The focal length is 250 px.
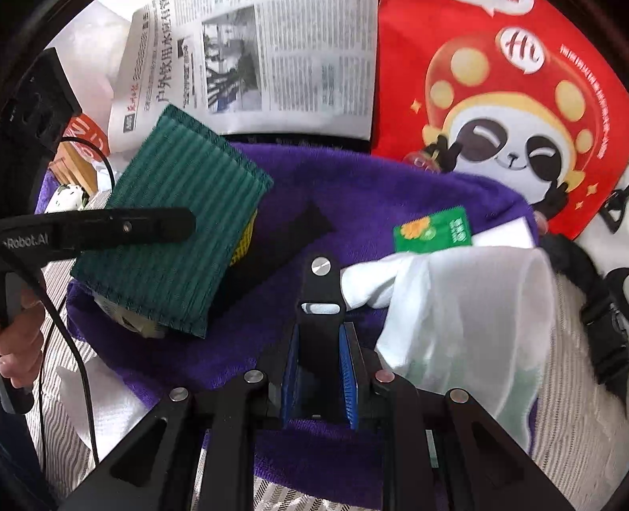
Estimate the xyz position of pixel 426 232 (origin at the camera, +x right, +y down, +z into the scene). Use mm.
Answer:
(75, -16, 152)

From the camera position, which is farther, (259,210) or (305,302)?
(259,210)

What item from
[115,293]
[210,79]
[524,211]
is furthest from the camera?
[210,79]

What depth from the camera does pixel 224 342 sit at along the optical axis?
136 mm

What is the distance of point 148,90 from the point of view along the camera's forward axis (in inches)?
6.50

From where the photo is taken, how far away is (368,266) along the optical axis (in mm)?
129

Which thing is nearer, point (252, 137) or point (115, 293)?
point (115, 293)

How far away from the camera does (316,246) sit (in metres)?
0.170

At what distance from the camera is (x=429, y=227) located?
153 mm

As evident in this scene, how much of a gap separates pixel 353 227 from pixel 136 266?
0.477 feet

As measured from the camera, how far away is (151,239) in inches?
4.16

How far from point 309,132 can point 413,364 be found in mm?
187

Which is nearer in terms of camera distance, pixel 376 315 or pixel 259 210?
pixel 376 315

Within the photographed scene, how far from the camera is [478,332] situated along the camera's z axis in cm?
6.2

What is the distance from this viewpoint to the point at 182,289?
123 mm

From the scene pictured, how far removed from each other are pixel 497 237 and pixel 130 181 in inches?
8.29

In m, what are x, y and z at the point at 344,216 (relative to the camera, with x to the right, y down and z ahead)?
(0.023, -0.030, 0.184)

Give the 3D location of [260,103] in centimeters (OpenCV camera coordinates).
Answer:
(-4.7, -13.3, 18.0)

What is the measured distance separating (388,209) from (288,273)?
9.1 centimetres

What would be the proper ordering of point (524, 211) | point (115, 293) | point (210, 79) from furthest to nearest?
point (210, 79) → point (524, 211) → point (115, 293)

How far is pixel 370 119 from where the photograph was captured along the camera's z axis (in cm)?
16.8

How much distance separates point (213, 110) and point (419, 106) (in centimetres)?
18.2

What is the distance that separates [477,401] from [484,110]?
0.173 m
